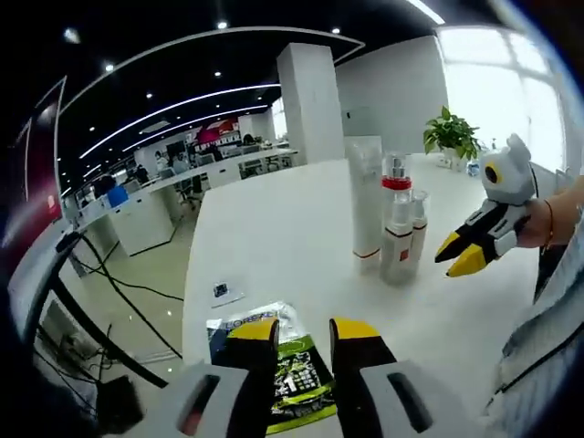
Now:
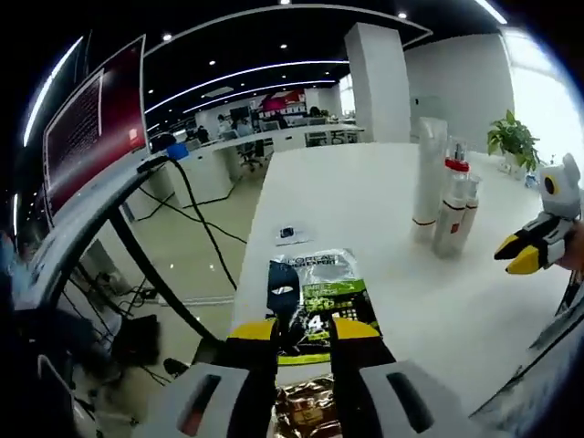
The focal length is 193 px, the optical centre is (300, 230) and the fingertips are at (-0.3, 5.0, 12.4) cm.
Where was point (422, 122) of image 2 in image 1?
[353, 143]
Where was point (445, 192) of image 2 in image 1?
[387, 219]
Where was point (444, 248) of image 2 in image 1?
[394, 273]
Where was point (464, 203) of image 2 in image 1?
[409, 227]
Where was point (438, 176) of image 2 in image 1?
[376, 200]
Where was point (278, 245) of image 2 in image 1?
[214, 306]
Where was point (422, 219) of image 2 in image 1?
[365, 251]
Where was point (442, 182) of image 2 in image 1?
[381, 207]
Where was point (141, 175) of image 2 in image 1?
[62, 253]
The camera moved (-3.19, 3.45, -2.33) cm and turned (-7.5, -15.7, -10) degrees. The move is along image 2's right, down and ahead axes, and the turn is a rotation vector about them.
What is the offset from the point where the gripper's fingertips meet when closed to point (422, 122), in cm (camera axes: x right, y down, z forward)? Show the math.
Match in image 1: (353, 143)
Lens distortion: too large to triangulate
Estimated depth ~ 17.5 cm
Right of the camera ~ 14.9 cm
Down from the camera ~ -13.3 cm
Offset = (right, down, depth) - fingertips = (14.9, -13.3, 17.5) - (-0.3, 5.0, 12.4) = (15.2, -18.3, 5.1) cm
Would the fingertips close on that exact spot? no
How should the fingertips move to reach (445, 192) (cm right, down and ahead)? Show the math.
Match in image 1: (387, 219)
Lens distortion: too large to triangulate
Estimated depth ~ 19.8 cm
Right of the camera ~ 19.1 cm
Down from the camera ~ -4.9 cm
Offset = (right, down, depth) - fingertips = (19.1, -4.9, 19.8) - (-0.3, 5.0, 12.4) = (19.4, -9.9, 7.4) cm
Would the fingertips close on that exact spot? no
